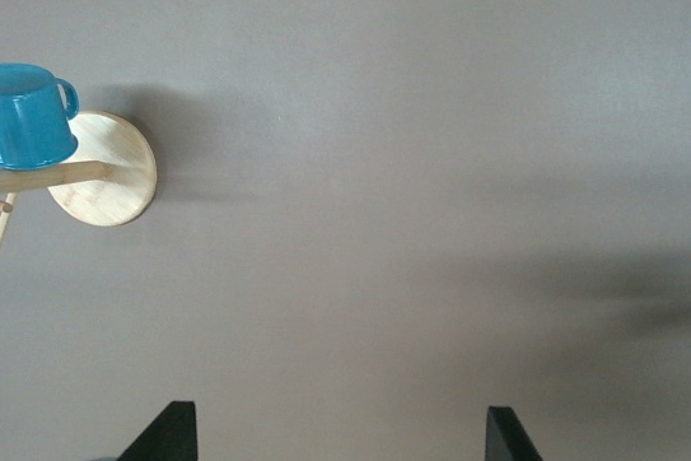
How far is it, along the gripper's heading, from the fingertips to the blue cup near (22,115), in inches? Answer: 10.3
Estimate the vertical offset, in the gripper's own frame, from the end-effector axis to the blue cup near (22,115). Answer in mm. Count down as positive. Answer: -151
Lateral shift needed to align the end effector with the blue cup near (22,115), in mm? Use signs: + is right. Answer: -286
